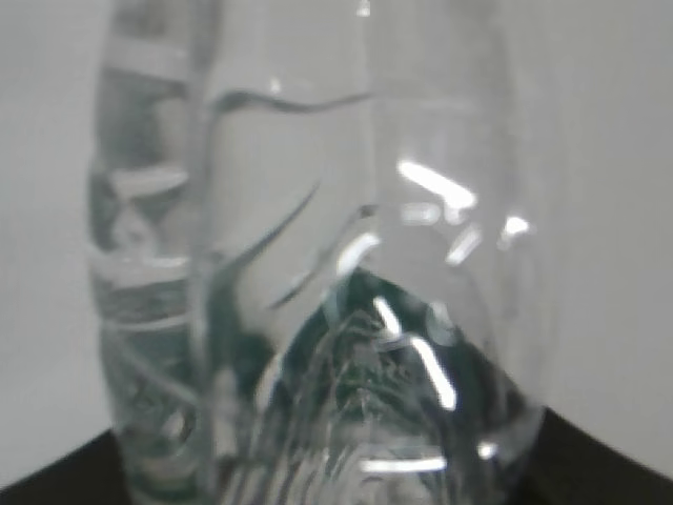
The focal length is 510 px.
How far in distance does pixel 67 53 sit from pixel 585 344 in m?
0.335

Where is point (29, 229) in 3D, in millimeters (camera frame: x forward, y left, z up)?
(260, 154, 2)

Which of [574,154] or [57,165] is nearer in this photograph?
[57,165]

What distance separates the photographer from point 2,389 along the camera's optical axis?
0.833 feet

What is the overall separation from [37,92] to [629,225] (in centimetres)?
34.0

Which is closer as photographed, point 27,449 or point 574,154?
point 27,449

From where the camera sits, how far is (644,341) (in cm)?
30.7

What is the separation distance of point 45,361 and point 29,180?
9.7 centimetres

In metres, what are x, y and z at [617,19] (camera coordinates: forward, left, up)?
(0.348, -0.186, 0.143)

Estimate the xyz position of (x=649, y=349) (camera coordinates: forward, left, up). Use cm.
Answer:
(30.6, -18.2, -6.8)

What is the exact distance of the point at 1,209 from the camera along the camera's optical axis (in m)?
0.244

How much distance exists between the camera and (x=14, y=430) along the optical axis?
262mm

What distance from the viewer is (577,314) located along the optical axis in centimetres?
31.8

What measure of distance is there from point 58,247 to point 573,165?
313mm

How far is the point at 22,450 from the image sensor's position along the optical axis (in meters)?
0.269

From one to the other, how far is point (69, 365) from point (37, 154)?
0.120 metres

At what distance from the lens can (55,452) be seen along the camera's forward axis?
28.9 cm

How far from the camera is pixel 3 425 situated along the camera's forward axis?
256 millimetres

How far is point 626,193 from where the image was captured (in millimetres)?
325

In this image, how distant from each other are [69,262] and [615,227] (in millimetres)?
323

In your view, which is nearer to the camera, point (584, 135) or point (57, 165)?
point (57, 165)
